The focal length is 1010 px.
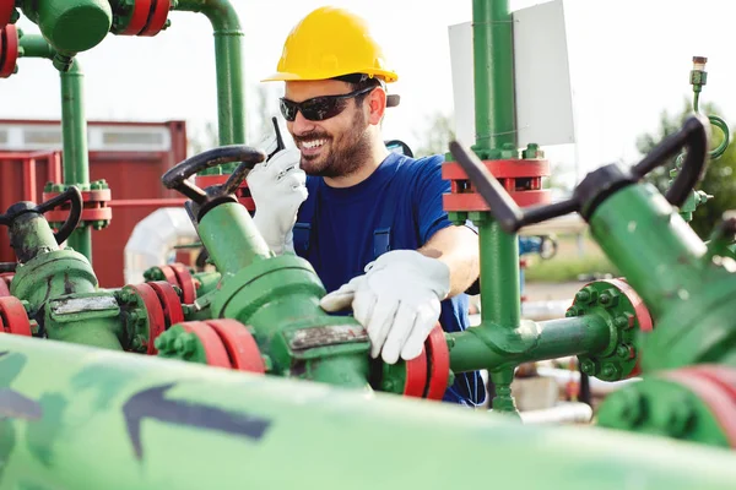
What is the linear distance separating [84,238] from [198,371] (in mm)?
2752

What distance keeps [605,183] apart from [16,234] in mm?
2129

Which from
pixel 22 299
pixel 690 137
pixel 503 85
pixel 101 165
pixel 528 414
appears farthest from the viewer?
pixel 101 165

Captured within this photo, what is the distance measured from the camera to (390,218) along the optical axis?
2.93 metres

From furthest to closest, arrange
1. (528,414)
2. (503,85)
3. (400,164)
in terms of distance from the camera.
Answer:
(528,414) > (400,164) > (503,85)

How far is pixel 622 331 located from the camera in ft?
8.07

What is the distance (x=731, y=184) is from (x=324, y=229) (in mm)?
18834

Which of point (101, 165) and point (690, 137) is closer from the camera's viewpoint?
point (690, 137)

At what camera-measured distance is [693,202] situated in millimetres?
3174

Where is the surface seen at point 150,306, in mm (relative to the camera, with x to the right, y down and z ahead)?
(-554, 157, 2580)

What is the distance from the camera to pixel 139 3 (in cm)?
292

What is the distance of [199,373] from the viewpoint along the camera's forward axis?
3.76ft

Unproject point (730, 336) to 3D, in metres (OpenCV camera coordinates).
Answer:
(0.40, 0.10, 1.12)

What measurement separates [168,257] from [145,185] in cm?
99

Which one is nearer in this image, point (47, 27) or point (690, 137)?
point (690, 137)

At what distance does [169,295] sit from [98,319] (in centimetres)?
20

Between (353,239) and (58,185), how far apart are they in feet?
4.83

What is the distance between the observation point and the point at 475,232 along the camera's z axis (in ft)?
8.69

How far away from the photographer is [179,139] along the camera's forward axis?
8.61 m

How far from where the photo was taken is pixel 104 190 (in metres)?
3.85

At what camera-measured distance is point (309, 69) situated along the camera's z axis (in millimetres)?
2895

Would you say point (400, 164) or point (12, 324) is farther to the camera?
point (400, 164)

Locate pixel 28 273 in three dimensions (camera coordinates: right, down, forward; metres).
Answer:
(-0.89, 0.08, 2.68)
